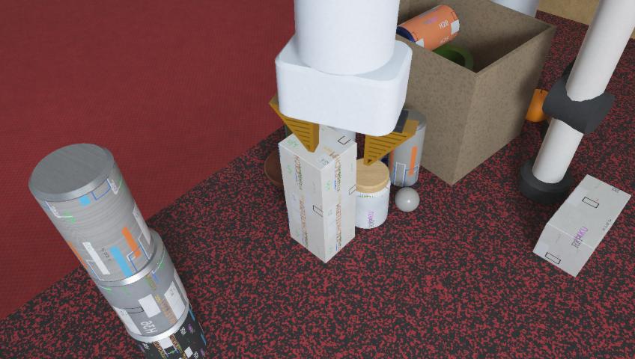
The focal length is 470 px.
So how far away from us is the ball near (406, 199) in this picture? Its depth is about 29.4 inches.
In terms of distance from the camera, does the can near (431, 27) exceed the jar near (371, 194)? yes
Depth of the surface at (460, 2) from the viewer? About 33.3 inches.
